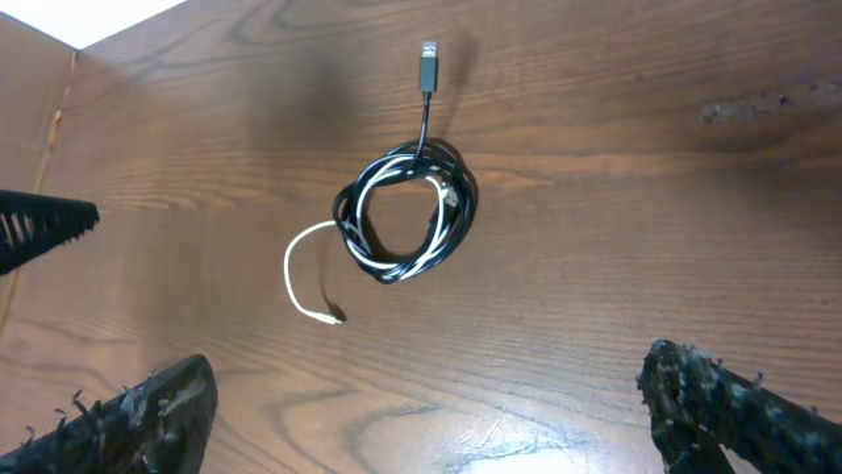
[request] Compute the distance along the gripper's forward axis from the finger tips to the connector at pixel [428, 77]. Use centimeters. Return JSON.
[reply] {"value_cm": 29.7}
